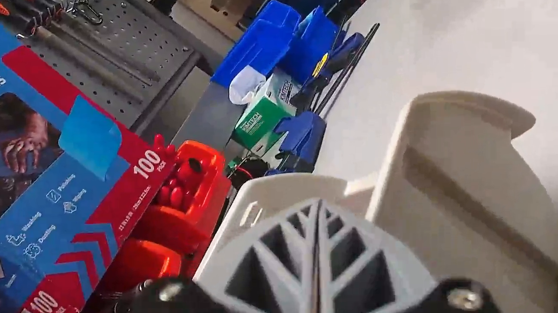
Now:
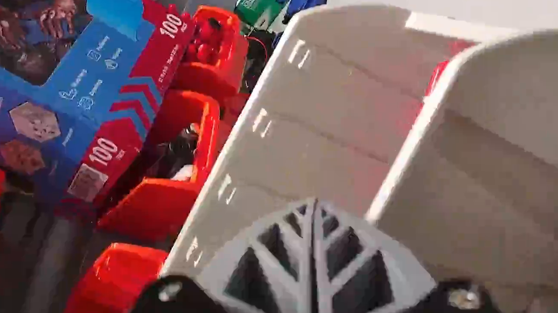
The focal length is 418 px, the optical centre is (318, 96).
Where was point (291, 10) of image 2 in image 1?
[286, 144]
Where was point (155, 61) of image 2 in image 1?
[120, 205]
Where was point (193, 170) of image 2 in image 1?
out of view
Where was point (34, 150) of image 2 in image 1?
out of view
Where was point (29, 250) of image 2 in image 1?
out of view
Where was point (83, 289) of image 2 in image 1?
out of view
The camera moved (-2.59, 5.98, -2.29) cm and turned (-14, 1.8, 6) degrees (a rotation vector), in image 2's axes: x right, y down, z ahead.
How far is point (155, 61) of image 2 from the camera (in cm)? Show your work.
Match in image 1: (120, 205)
Lens distortion: too large to triangulate
Depth by eye ≈ 38.7 cm
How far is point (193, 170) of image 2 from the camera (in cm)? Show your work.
Match in image 1: out of view, so can't triangulate
Depth by eye ≈ 35.1 cm
